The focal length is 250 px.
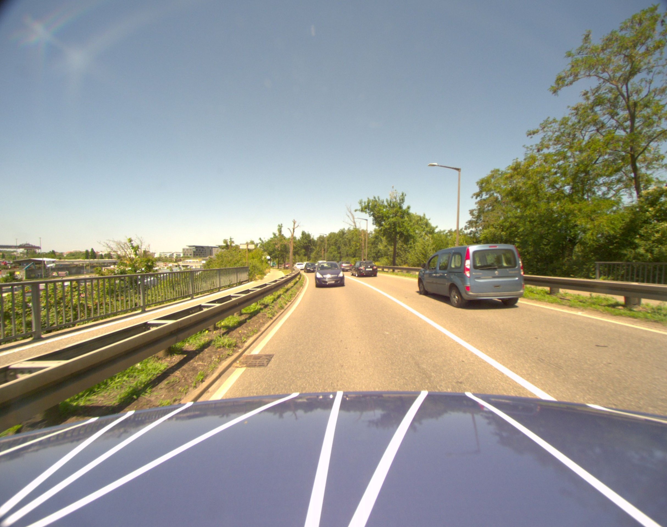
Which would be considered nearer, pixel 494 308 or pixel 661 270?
pixel 494 308

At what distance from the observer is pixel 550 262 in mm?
12520

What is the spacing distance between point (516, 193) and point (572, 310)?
6.63 m

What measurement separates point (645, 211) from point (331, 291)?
1213cm

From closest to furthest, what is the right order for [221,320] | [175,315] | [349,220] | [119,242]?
1. [221,320]
2. [175,315]
3. [119,242]
4. [349,220]

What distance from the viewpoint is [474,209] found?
97.4 feet

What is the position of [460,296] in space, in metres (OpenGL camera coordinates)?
(3.48, -0.90, -6.74)

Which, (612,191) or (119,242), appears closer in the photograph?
(612,191)

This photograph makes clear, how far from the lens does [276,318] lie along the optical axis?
705 cm

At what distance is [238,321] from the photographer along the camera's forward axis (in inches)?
232

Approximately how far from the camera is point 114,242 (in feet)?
48.6

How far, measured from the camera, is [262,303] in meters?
7.88

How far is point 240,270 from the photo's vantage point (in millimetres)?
14501

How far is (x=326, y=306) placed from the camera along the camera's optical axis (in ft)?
29.5

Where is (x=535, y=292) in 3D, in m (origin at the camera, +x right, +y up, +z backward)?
(4.76, -0.67, -5.75)

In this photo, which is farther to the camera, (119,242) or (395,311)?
(119,242)

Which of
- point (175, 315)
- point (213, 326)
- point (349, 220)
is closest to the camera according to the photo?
point (213, 326)

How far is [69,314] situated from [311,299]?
725 centimetres

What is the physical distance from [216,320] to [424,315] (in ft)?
17.5

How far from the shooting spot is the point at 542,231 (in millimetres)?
11994

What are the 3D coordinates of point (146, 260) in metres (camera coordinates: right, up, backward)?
(-10.24, 0.19, -14.03)

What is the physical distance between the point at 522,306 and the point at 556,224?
8326 mm

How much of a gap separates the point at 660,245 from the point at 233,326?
13818 millimetres
